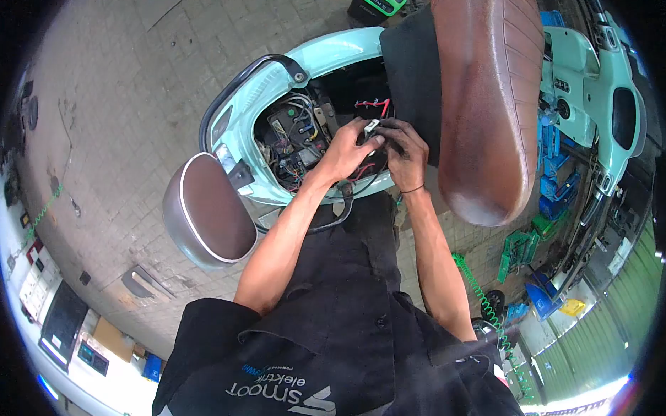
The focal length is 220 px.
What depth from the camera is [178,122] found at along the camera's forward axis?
1001mm

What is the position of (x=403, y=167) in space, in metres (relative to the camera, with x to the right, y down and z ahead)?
(0.122, -0.071, 0.364)

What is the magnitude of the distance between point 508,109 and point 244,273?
479 millimetres

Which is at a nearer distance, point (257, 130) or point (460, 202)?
point (460, 202)

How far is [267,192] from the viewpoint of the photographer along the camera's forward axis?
1.853 ft

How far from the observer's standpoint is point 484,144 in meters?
0.252

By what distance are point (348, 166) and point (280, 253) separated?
7.05 inches

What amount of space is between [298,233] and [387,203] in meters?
0.548

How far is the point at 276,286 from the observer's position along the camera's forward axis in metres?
0.334

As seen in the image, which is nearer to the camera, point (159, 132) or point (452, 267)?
point (452, 267)

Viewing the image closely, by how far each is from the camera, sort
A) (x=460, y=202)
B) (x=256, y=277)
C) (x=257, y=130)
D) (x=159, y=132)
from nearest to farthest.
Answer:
(x=256, y=277)
(x=460, y=202)
(x=257, y=130)
(x=159, y=132)

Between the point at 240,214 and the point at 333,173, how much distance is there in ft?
0.670

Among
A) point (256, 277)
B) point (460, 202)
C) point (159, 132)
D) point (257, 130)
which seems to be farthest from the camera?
point (159, 132)

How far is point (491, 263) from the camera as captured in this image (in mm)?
1956

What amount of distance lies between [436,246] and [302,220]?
238 millimetres

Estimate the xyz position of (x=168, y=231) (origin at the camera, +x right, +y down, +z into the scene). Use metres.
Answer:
(-0.275, 0.039, 0.291)

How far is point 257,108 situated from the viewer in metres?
0.419

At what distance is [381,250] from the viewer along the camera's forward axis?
0.548 meters

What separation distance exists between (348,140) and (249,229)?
0.264 meters

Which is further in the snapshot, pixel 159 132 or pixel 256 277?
pixel 159 132

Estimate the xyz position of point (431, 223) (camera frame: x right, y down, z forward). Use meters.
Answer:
(0.176, 0.027, 0.364)

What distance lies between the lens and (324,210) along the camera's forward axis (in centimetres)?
66.7

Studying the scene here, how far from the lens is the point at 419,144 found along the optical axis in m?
0.346
